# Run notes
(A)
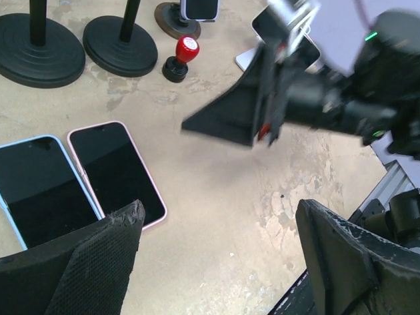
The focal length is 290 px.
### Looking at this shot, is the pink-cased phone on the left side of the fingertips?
yes

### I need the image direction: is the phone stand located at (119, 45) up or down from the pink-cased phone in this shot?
up

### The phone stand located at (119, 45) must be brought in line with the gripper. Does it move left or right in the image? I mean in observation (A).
right

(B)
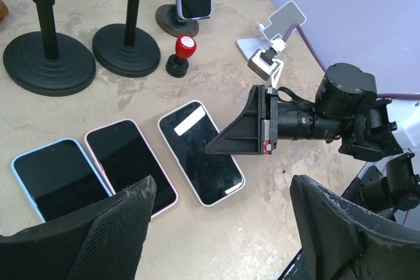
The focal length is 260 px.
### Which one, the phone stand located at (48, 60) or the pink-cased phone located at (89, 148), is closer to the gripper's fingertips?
the pink-cased phone

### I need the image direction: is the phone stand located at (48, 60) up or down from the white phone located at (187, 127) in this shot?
up

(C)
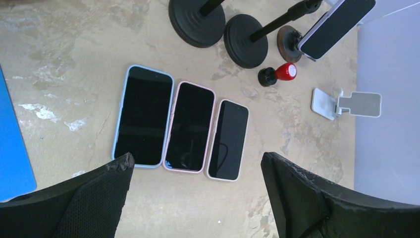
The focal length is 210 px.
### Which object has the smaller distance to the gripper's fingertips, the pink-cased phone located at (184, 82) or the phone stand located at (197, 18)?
the pink-cased phone

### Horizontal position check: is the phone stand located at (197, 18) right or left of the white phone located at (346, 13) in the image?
left

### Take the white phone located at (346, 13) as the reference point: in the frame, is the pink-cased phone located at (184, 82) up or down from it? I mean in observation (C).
down

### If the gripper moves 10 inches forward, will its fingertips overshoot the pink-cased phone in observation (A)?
yes

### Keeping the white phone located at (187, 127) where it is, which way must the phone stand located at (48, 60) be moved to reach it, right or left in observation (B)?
right

